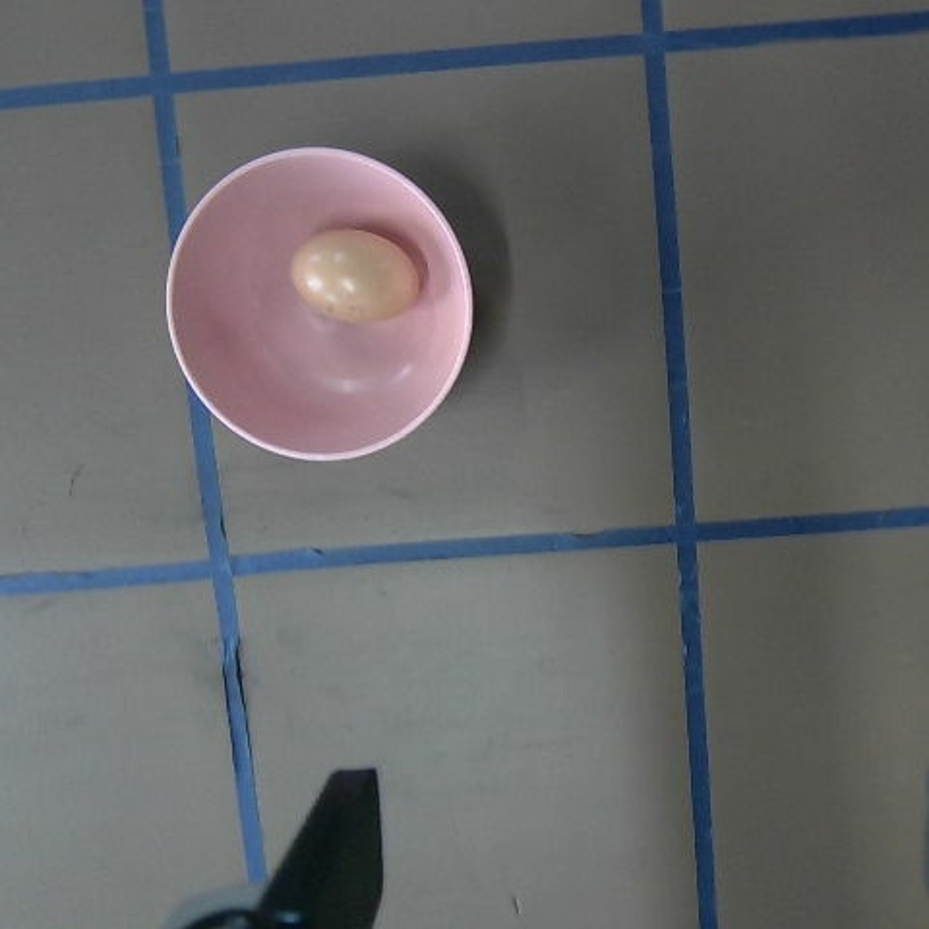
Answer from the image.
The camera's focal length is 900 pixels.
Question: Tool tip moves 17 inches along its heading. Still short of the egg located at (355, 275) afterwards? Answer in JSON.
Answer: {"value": false}

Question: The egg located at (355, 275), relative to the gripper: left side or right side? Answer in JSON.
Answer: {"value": "left"}

